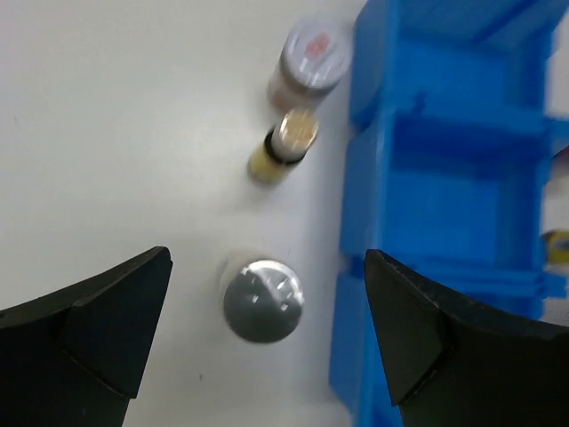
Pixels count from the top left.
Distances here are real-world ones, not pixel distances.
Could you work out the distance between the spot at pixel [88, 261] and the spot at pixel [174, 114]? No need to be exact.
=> 18 cm
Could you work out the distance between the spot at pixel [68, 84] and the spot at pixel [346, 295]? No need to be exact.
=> 36 cm
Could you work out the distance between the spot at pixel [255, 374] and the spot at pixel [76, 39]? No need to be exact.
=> 40 cm
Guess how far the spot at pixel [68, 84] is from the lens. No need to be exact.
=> 36 cm
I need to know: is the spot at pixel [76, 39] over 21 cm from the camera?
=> yes
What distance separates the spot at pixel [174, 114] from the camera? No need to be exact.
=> 37 cm
